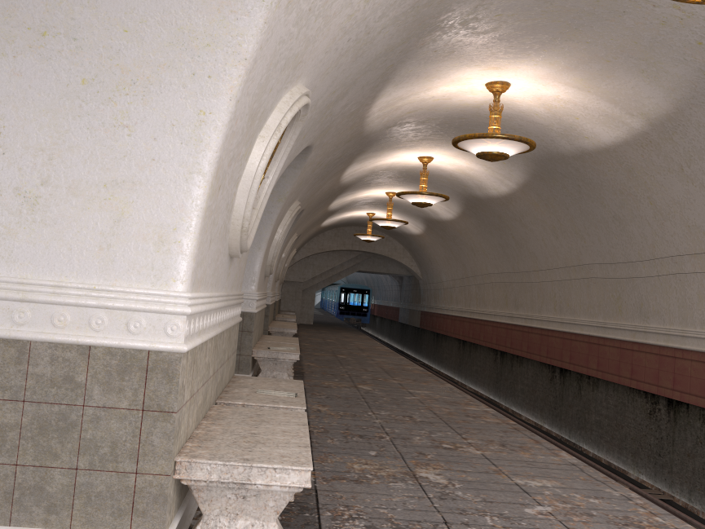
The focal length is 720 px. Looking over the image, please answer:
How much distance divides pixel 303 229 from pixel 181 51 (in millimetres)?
15881

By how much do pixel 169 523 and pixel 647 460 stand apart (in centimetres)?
892

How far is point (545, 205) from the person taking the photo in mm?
12854

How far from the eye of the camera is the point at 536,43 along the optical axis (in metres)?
7.36

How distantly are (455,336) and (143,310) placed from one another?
65.6 feet

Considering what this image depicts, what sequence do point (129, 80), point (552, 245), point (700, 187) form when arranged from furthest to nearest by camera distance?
point (552, 245)
point (700, 187)
point (129, 80)

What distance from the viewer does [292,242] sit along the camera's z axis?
16.4m

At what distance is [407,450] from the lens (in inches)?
247

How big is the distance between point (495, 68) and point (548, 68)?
574 mm

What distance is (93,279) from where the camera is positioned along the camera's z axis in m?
3.12

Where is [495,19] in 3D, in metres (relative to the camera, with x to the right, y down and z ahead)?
(1.31, -2.25, 6.62)

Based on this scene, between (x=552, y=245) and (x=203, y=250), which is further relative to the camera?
(x=552, y=245)

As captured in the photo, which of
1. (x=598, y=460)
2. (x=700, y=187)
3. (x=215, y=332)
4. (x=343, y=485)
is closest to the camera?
(x=215, y=332)

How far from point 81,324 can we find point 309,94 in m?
2.37

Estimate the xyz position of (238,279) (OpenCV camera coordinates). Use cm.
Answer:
(-92, 12, 584)

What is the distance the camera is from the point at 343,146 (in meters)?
9.93

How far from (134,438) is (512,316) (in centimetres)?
1451

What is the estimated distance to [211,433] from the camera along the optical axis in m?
3.77

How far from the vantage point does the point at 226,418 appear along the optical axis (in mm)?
4226

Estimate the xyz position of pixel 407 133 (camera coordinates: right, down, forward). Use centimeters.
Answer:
(87, -206, 1130)

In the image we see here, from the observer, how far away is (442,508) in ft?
15.1

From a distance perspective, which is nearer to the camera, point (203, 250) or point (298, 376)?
point (203, 250)

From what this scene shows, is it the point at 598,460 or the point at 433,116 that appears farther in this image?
the point at 598,460
